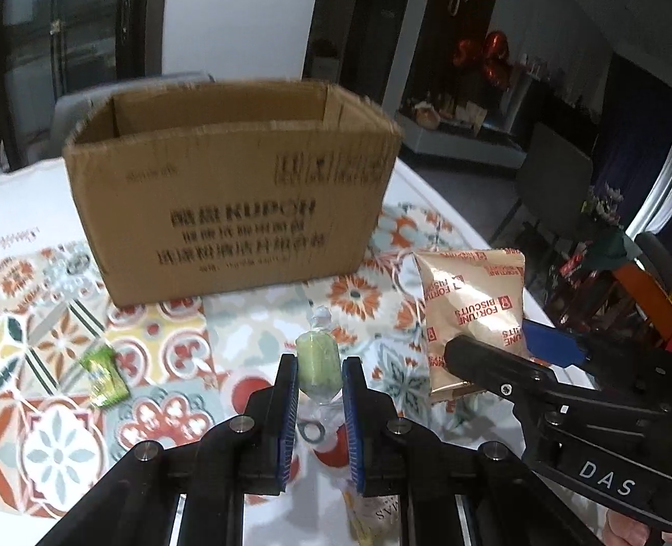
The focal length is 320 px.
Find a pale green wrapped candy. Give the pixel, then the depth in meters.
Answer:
(318, 365), 0.111 meters

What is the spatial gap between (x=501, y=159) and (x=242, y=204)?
2.985 m

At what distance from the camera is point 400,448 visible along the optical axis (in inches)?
2.79

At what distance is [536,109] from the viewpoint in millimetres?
2504

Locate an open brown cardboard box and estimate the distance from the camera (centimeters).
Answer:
(231, 198), 19.5 centimeters

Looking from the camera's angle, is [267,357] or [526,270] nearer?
[267,357]

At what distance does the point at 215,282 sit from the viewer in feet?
0.809

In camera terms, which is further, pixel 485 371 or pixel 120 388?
pixel 120 388

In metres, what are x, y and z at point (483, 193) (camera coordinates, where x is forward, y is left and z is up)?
(2.380, -1.230, 0.669)

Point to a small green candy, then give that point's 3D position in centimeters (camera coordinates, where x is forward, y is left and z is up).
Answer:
(103, 377), at (17.2, 16.5, -7.4)

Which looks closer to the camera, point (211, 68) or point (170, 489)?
point (170, 489)

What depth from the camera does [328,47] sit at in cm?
289.2

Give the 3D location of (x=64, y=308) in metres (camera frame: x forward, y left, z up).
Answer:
(0.210, 0.248, -0.030)

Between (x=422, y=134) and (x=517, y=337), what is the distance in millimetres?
2233

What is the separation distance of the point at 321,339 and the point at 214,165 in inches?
4.91

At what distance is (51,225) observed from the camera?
0.278 m

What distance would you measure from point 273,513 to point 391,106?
2.743 meters

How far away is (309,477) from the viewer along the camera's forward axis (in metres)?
0.172

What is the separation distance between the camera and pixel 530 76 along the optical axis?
2206mm

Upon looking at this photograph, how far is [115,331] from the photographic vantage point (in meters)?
0.212
